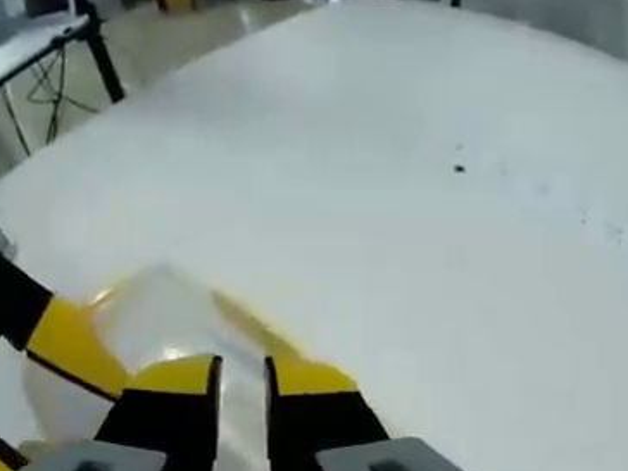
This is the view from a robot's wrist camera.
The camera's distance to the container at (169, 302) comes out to 25 centimeters.
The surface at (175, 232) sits 29 centimeters from the camera.
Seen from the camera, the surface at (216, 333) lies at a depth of 23 centimeters.
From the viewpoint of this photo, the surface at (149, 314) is 24 centimeters away.
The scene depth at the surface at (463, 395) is 19 centimeters.
